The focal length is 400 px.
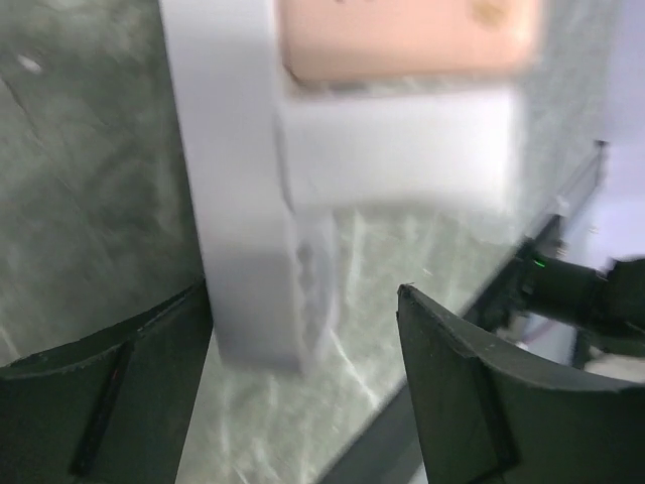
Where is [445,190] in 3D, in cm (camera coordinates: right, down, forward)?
(3.0, -1.3, 9.4)

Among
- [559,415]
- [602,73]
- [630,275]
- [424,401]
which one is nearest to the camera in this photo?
[559,415]

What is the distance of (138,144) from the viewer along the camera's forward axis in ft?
0.415

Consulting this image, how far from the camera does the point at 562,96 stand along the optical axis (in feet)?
1.303

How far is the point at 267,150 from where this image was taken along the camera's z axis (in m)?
0.099

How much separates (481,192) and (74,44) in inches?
4.56

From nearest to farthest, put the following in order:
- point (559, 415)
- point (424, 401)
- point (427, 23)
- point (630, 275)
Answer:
point (559, 415) → point (427, 23) → point (424, 401) → point (630, 275)

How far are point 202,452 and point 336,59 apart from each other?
172 mm

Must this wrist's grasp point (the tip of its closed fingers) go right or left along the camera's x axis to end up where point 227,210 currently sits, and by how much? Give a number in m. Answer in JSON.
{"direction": "left", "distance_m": 0.020}

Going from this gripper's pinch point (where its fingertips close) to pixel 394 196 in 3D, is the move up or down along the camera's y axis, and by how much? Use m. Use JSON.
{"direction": "up", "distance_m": 0.030}

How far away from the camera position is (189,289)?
131 millimetres

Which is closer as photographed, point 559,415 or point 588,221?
point 559,415

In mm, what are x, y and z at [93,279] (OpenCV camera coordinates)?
(-74, 11, 127)

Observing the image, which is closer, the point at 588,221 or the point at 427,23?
the point at 427,23

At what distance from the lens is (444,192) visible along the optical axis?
0.310ft

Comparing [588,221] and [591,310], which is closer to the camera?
[591,310]

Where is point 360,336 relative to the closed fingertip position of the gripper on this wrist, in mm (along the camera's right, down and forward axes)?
(30, 39, 94)

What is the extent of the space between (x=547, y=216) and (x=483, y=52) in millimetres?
437

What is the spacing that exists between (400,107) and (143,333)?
79 millimetres

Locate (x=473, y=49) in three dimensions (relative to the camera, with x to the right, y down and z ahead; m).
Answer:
(0.032, -0.041, 0.083)

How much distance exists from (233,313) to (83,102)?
0.249ft

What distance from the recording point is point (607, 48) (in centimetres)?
46.6

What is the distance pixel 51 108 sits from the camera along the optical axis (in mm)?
108

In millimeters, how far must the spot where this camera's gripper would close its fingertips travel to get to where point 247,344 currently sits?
32

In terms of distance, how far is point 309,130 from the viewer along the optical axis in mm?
94

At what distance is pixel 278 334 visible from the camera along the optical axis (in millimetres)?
124

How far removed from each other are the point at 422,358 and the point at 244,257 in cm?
5.9
